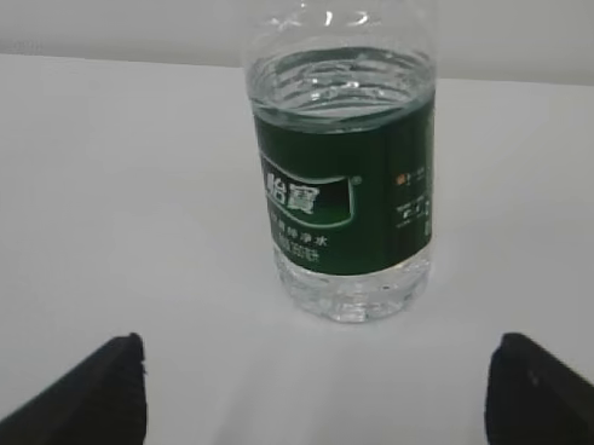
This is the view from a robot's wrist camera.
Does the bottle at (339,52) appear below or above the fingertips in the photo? Above
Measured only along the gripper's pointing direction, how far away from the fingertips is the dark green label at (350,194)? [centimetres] ~7.1 centimetres
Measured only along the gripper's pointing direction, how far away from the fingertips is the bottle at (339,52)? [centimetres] ~7.5 centimetres
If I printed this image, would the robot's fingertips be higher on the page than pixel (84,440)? Yep
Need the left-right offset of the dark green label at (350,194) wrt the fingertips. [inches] Right by 0.5 inches
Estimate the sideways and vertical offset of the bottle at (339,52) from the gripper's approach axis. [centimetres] Right by 0.9 centimetres, up by 4.9 centimetres
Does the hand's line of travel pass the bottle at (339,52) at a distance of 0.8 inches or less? Nope
